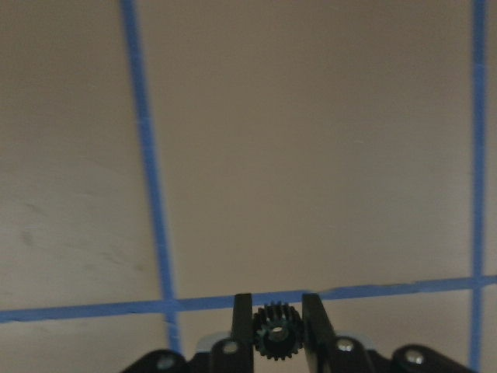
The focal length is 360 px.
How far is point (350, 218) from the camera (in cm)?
27.2
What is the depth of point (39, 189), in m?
0.257
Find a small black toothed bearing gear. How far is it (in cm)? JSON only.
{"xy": [278, 325], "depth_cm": 13.0}
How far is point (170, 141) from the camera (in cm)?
25.6
